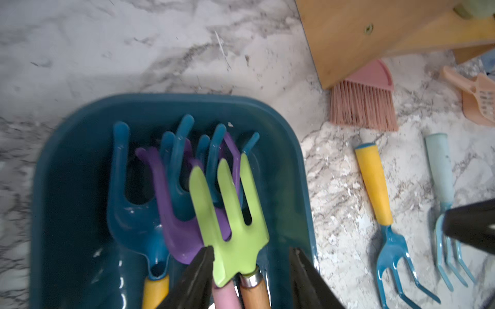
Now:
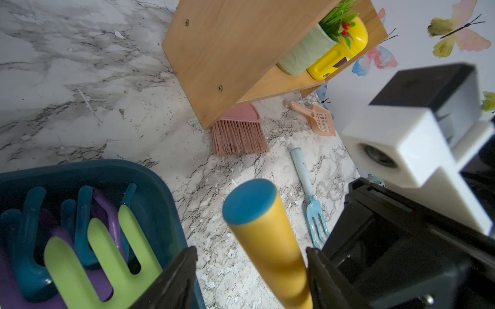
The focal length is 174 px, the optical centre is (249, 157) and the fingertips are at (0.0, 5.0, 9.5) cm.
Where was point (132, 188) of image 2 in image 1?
[255, 136]
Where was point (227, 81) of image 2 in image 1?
[385, 18]
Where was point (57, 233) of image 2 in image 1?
[196, 165]
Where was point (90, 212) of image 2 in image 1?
[219, 153]
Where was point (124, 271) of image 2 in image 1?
[240, 218]
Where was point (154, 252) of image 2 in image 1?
[263, 210]
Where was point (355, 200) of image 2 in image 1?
out of view
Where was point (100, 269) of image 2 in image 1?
[223, 208]
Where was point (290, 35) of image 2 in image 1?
out of view
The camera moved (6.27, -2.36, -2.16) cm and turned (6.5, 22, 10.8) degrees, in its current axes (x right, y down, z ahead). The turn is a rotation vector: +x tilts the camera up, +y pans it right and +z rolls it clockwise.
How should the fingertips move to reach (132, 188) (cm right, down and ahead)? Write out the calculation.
In image 1: (255, 136)
Lens distortion: small
Without the rotation = (255, 136) rotated by (-6.5, -22, -10.8) degrees = (184, 161)
Disparity in x = 184 - 132 = 52 px
Pixels from centre = 184 - 249 = -65 px
Depth = (focal length * move right - pixels from centre * move ahead) / disparity = (174 * 6.27 - (-65) * (-2.16)) / 52 = (1090.98 - 140.4) / 52 = 950.58 / 52 = 18.3 cm
Right of the camera: about -12.4 cm
Down from the camera: about 3.0 cm
Offset = (right, down, depth) - fingertips = (-12.4, 3.0, 18.3) - (0.0, 5.0, 9.5) = (-12.4, -2.0, 8.8) cm
If I closed now, would that point be between the fingertips? no
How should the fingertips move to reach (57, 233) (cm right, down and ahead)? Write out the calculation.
In image 1: (196, 165)
Lens distortion: small
Without the rotation = (196, 165) rotated by (-6.5, -22, -10.8) degrees = (112, 209)
Disparity in x = 112 - 57 = 55 px
Pixels from centre = 112 - 249 = -137 px
Depth = (focal length * move right - pixels from centre * move ahead) / disparity = (174 * 6.27 - (-137) * (-2.16)) / 55 = (1090.98 - 295.92) / 55 = 795.06 / 55 = 14.5 cm
Right of the camera: about -16.1 cm
Down from the camera: about 5.9 cm
Offset = (right, down, depth) - fingertips = (-16.1, 5.9, 14.5) - (0.0, 5.0, 9.5) = (-16.1, 0.9, 5.0) cm
If I closed now, would that point be between the fingertips? no
